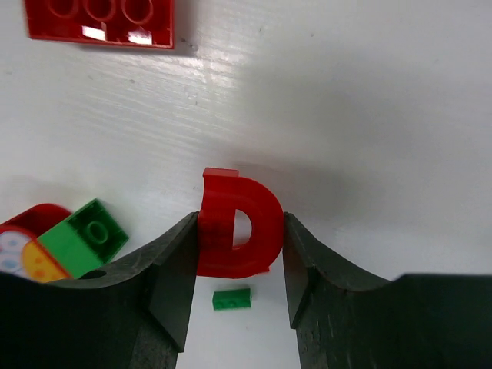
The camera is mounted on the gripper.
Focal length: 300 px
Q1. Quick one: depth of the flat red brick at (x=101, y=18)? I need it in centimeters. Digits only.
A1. 12.5

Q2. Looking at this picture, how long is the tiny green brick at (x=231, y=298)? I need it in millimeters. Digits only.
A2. 24

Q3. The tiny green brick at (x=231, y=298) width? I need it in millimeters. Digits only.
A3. 12

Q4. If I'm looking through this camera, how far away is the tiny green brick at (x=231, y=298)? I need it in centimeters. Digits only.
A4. 18.5

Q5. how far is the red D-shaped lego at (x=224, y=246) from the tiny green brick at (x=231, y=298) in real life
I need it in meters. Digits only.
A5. 0.062

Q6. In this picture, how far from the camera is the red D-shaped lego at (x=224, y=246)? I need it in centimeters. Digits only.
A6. 14.0

